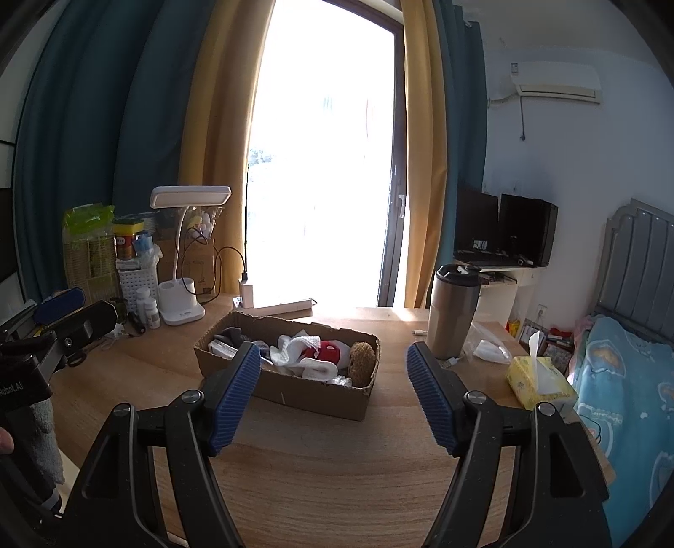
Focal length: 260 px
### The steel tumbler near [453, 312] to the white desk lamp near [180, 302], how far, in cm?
Around 57.3 centimeters

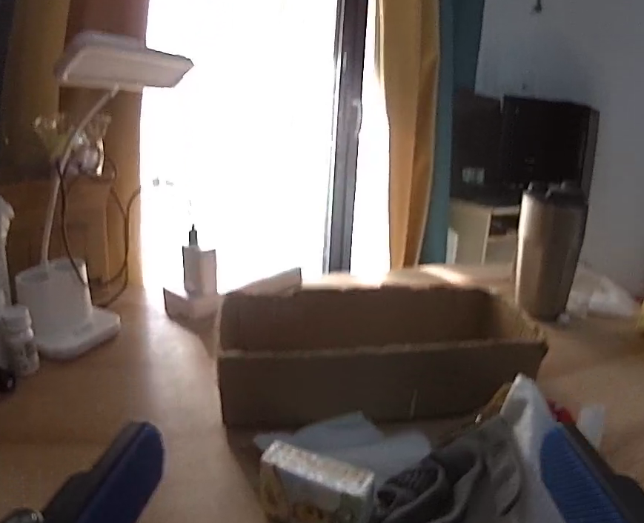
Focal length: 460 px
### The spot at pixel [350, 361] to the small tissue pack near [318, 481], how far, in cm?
Around 10.1 centimeters

